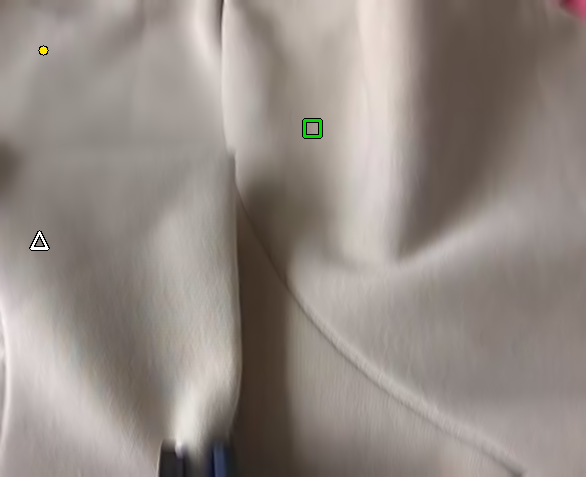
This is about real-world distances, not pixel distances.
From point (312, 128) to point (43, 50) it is 97 mm.
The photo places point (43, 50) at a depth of 171 mm.
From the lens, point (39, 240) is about 116 mm away.
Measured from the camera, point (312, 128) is 152 mm away.
